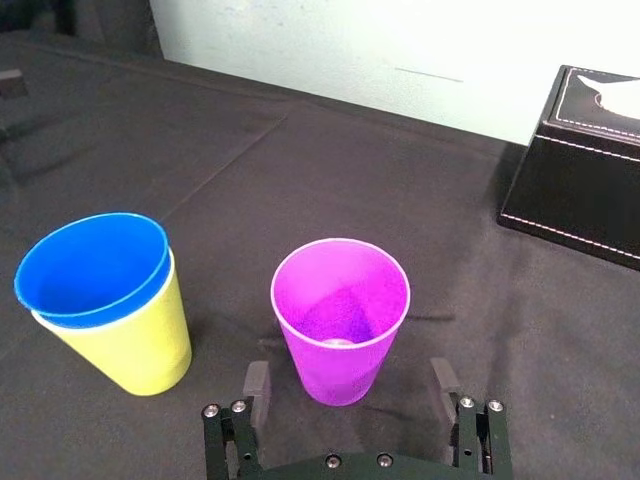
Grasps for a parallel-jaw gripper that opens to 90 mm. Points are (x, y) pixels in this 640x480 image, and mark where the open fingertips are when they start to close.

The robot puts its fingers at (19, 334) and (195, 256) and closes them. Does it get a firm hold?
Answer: Yes

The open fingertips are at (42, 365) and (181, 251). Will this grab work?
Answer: Yes

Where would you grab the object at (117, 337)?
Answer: [[23, 346], [195, 258]]

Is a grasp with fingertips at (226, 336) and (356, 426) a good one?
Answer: No

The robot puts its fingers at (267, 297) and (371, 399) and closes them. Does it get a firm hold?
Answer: Yes

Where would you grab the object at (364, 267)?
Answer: [[254, 316], [422, 328]]

